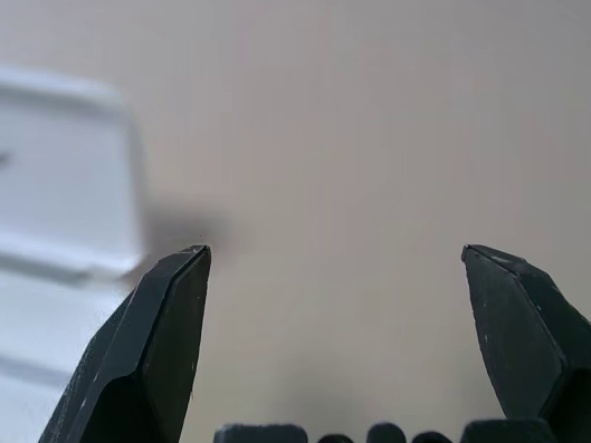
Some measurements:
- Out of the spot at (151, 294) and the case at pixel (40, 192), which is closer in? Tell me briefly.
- The spot at (151, 294), I think.
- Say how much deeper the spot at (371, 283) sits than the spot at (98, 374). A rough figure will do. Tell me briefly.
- Looks like 14 cm.
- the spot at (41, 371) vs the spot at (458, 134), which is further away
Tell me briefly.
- The spot at (458, 134).
